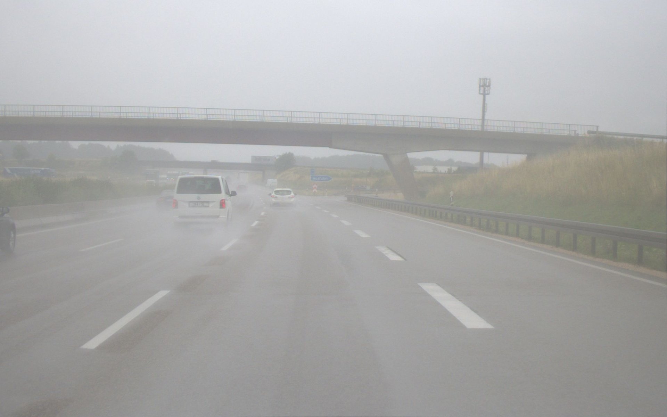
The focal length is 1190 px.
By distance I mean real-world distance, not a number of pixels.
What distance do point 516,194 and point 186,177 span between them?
30.0 meters

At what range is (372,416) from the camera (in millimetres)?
8112

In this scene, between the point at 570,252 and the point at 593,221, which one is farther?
the point at 593,221

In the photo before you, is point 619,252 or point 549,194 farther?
point 549,194

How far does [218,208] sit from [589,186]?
64.8ft

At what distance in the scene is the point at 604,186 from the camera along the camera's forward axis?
4902 cm

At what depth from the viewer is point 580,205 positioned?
162 feet

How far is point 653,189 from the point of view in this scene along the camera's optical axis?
4175 centimetres

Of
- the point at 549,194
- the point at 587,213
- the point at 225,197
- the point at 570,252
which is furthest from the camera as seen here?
the point at 549,194

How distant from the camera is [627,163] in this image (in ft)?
169

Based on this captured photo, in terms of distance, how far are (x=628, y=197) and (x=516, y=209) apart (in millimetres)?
16835

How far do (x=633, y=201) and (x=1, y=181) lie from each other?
2250 cm

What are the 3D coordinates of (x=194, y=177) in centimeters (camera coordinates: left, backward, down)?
(445, -3880, -88)

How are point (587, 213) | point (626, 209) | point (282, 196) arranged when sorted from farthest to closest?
point (282, 196)
point (587, 213)
point (626, 209)

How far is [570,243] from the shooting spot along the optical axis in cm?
3437

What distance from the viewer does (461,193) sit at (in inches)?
2067

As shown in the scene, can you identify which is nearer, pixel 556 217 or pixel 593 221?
pixel 593 221

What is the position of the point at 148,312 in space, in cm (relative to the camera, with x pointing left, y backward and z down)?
(224, -1452, 131)

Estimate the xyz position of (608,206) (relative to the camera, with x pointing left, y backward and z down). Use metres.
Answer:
(-10.46, -44.86, 0.07)

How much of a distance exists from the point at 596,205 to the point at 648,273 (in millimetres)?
25158

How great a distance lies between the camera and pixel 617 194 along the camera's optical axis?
44.4 m

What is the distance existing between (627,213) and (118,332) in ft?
103

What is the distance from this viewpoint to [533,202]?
59059 millimetres
